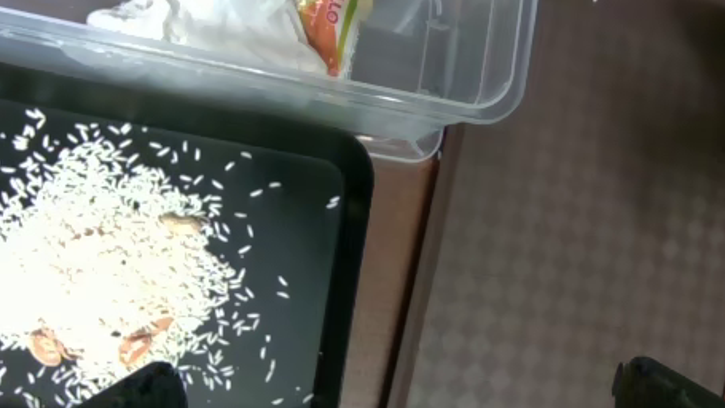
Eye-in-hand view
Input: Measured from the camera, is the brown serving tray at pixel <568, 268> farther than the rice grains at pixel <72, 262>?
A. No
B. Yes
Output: B
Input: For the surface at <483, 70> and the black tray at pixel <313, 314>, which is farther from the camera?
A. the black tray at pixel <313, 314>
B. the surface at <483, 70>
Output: A
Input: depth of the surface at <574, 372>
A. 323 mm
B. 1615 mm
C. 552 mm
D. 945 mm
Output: A
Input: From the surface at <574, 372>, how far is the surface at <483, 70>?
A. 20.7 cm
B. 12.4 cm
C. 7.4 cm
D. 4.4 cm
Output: A
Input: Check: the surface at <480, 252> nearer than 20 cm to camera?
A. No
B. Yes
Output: A
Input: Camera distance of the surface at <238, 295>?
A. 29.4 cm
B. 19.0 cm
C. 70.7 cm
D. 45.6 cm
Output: A
